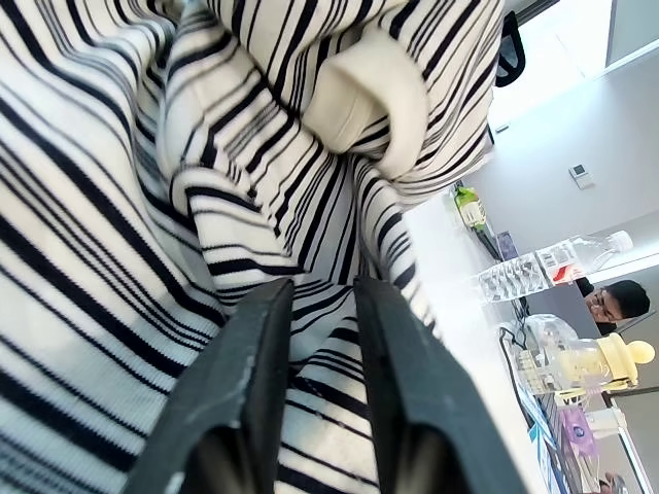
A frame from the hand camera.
Operator: Give the depth of the spot at (369, 216) relative to the camera. Use m.
Robot: 0.121 m from the camera.
Operator: From the camera, how far is the spot at (149, 201) in m?
Robot: Looks like 0.099 m.
Operator: The spot at (176, 281) — depth in m?
Robot: The spot at (176, 281) sits about 0.098 m away.
Operator: Tell me how far into the scene the spot at (192, 255) sits, measured from the camera. Use m.
Robot: The spot at (192, 255) sits about 0.103 m away.
Operator: The spot at (170, 328) — depth in m?
Robot: I'd estimate 0.092 m.
Operator: Checking: how far is the spot at (272, 31) from my camera right now in m?
Robot: Roughly 0.108 m.
